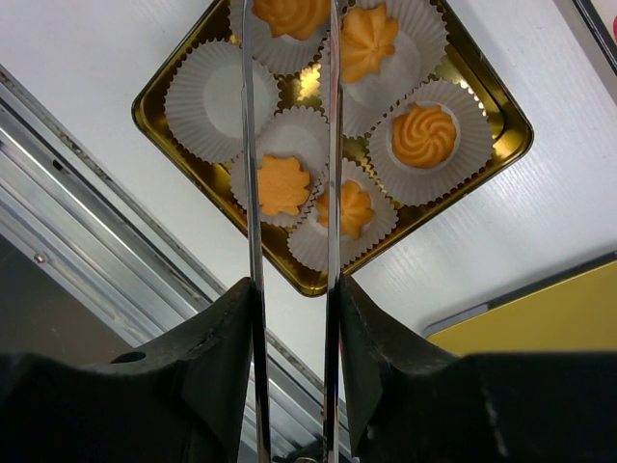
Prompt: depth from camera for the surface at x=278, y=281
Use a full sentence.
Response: From the look of it, the surface at x=278, y=281 is 32.0 cm from the camera.

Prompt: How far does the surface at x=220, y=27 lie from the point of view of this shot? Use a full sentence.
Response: Looking through the camera, the surface at x=220, y=27 is about 21.4 cm away.

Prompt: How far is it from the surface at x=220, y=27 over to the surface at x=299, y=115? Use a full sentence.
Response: As the crow flies, the surface at x=220, y=27 to the surface at x=299, y=115 is 6.5 cm.

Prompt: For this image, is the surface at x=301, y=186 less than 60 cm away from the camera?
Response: yes

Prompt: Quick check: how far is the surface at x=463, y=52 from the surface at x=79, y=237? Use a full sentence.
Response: The vector from the surface at x=463, y=52 to the surface at x=79, y=237 has a length of 32.7 cm.

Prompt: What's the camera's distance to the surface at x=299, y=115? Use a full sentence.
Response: From where the picture was taken, the surface at x=299, y=115 is about 23.4 cm away.

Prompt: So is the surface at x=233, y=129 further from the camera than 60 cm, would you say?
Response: no

